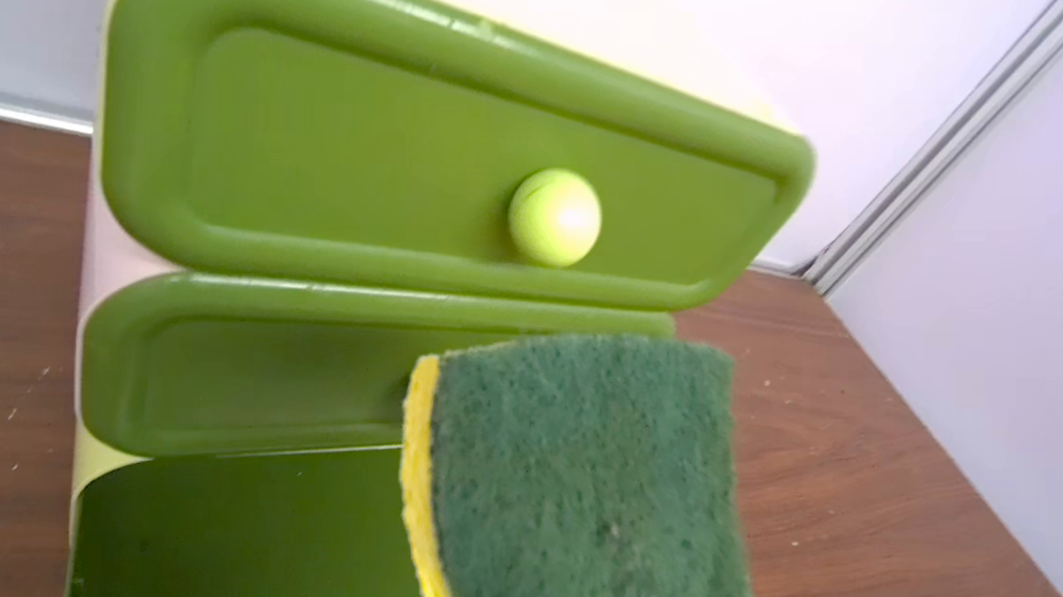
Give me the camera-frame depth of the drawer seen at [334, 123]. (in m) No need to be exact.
0.13 meters.
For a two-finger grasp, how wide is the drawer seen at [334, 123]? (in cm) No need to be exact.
7 centimeters.
